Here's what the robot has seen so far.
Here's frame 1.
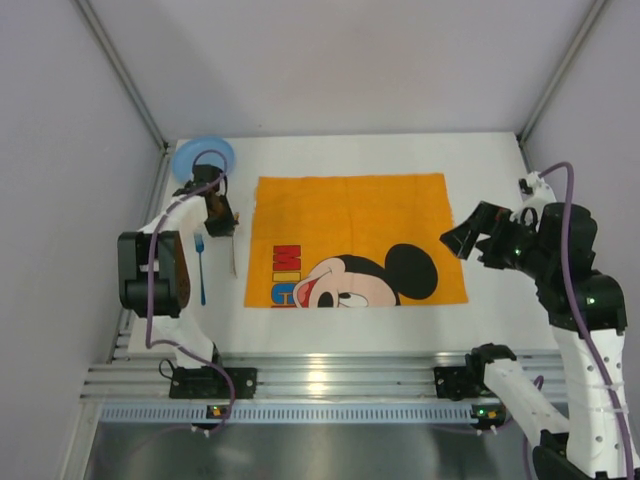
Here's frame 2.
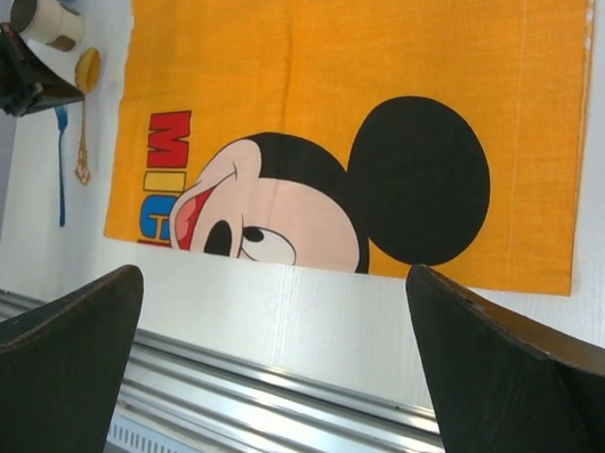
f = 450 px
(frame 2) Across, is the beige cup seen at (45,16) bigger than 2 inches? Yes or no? Yes.
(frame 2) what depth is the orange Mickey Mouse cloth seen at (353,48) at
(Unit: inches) 18.5 inches.
